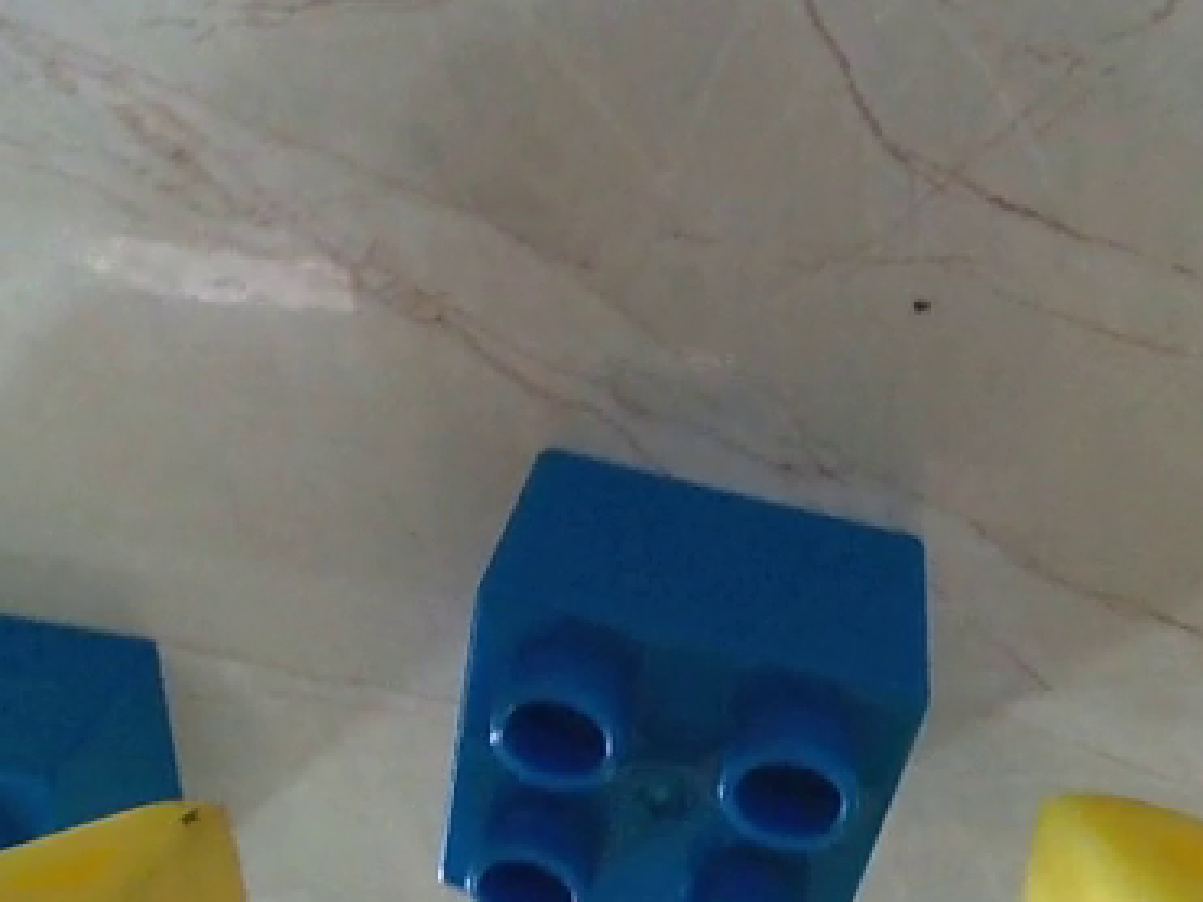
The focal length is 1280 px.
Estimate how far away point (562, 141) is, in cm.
9.0
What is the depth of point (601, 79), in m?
0.087
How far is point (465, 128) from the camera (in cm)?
9.1
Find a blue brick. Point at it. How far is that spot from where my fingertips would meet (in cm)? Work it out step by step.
Where the fingertips would meet: at (627, 864), depth ≈ 9.3 cm
Blue brick: at (689, 721), depth ≈ 8.8 cm
Ahead = object depth − fingertip depth = 8.8 − 9.3 = -0.5 cm
Right of the fingertips ≈ 0.4 cm
Down from the fingertips ≈ -1.2 cm
Total distance = √(ahead² + right² + down²) = √((-0.5)² + 0.4² + (-1.2)²) = 1.4 cm
